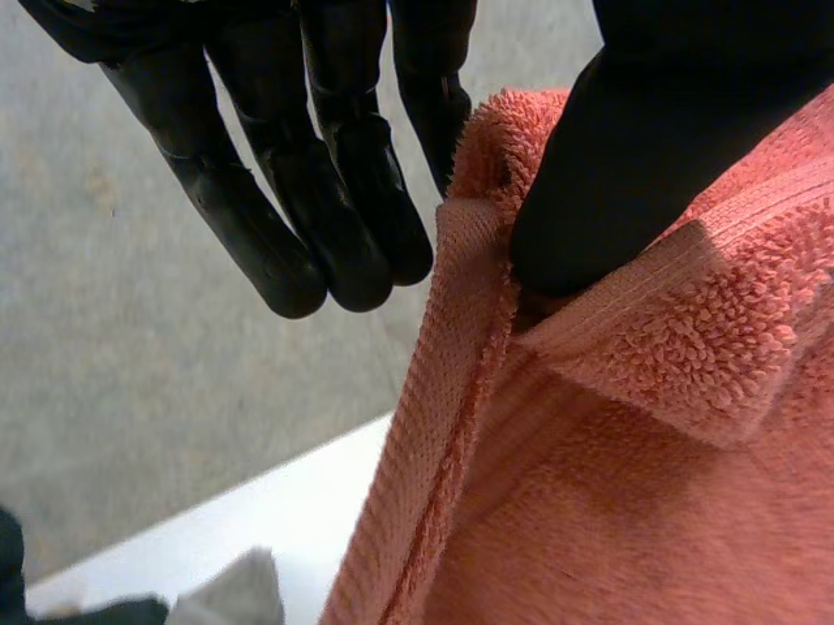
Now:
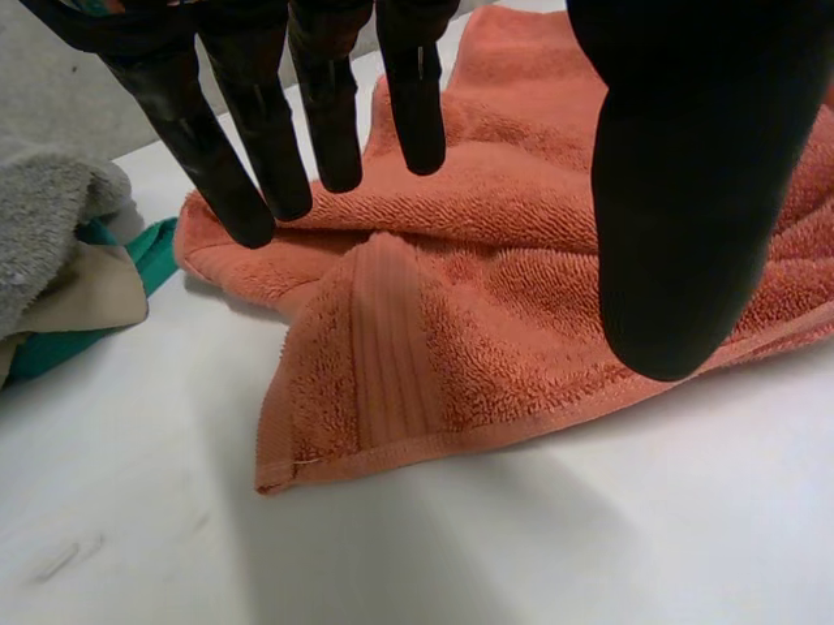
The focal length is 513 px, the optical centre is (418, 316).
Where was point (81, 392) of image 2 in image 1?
out of view
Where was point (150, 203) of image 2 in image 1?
[290, 578]
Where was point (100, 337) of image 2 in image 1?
out of view
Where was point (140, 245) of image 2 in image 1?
out of view
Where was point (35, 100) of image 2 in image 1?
[205, 434]
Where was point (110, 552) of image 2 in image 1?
out of view
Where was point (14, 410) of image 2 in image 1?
out of view
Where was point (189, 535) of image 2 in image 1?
out of view
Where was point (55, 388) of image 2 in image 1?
out of view
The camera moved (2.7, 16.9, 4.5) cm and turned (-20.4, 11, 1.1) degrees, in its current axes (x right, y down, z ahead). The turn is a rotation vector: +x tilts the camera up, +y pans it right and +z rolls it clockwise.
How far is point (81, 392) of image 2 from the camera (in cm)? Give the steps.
In image 1: out of view, so can't triangulate
Depth ≈ 25.6 cm
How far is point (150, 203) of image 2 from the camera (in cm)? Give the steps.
In image 1: (290, 578)
Lens distortion: small
With the camera's turn undone = (290, 578) rotated by (20.4, -11, -1.1) degrees = (202, 388)
Shift in y = 388 - 203 = 185 px
Pixels from centre = 388 - 316 = 72 px
Depth = (focal length × move down - pixels from centre × move ahead) / shift = (513 × 16.9 - 72 × 4.5) / 185 = (8669.7 - 324) / 185 = 8345.7 / 185 = 45.1 cm
